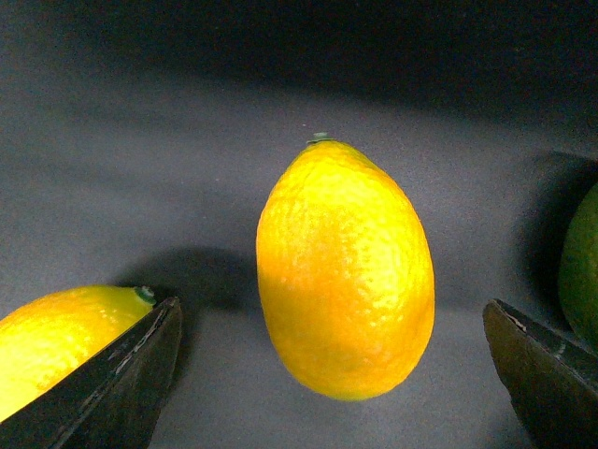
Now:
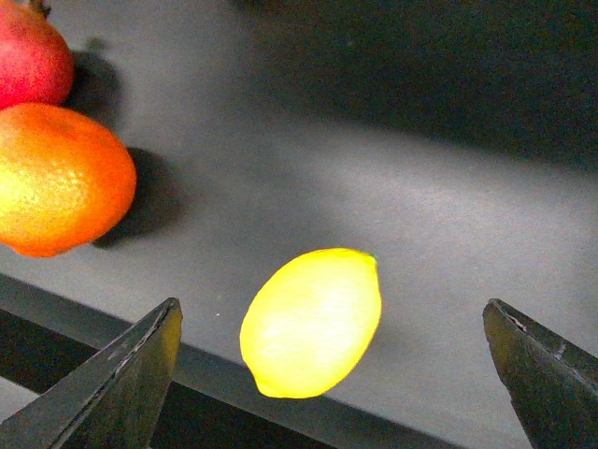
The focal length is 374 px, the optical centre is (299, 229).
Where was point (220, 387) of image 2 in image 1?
out of view
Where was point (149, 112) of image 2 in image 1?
out of view
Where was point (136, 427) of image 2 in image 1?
on the gripper
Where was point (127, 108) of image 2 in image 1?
out of view
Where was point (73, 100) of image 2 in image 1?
out of view
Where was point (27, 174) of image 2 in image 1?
out of view
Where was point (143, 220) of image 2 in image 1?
out of view
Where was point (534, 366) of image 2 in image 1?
on the gripper
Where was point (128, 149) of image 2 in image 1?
out of view
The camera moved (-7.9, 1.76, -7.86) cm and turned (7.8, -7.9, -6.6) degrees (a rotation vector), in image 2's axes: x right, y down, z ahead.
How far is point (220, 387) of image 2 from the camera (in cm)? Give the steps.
In image 1: out of view, so can't triangulate
Depth by eye ≈ 24.3 cm
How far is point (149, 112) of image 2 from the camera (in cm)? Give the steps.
In image 1: out of view, so can't triangulate
Depth by eye ≈ 27.4 cm
